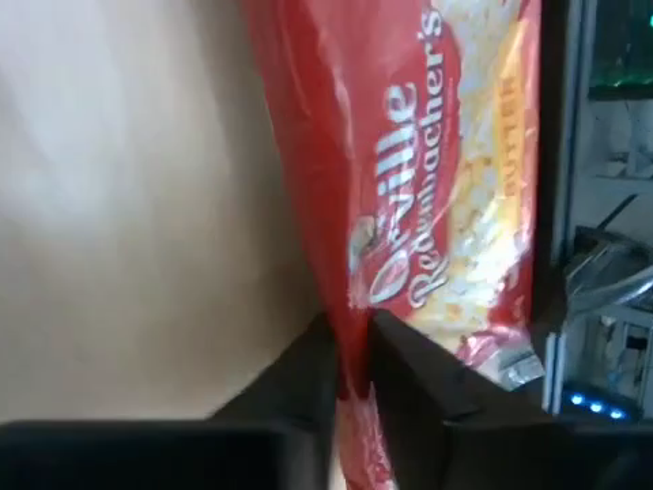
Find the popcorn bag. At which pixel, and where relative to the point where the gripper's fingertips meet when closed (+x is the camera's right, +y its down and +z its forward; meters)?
(350, 291), offset (-0.003, -0.011, -0.020)

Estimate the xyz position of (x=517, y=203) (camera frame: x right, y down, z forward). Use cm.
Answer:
(5.9, -1.3, 13.6)

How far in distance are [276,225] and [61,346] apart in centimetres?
4.6

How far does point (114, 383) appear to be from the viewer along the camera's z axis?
7.7 centimetres

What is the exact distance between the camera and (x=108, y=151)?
0.069 metres

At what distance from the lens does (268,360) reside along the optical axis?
0.334 ft

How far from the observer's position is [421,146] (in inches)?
3.91

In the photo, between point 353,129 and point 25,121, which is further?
point 353,129

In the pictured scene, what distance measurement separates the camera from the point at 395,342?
0.085 meters

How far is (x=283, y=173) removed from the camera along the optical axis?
0.311 feet

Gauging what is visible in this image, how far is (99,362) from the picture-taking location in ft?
0.244

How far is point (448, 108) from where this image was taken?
10.4cm

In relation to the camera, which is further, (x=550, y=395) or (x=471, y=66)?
(x=550, y=395)

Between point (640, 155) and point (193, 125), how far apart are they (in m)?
3.199

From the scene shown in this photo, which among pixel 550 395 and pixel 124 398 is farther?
pixel 550 395

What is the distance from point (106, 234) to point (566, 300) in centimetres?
15.8

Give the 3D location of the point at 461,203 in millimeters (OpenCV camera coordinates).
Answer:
(36, -11, 120)

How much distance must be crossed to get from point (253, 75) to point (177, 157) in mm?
23
